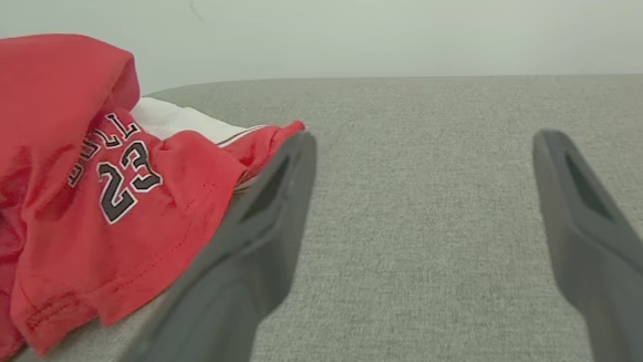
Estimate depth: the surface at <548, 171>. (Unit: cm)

Approximately 9.8 centimeters

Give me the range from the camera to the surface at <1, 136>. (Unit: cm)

Approximately 27.8 centimeters

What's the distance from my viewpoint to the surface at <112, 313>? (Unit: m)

Approximately 0.274 meters

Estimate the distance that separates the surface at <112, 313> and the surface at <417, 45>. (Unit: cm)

Approximately 46.9 centimeters

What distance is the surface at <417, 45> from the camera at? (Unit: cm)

Approximately 62.8 centimeters

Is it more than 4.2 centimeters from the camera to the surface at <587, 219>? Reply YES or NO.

YES

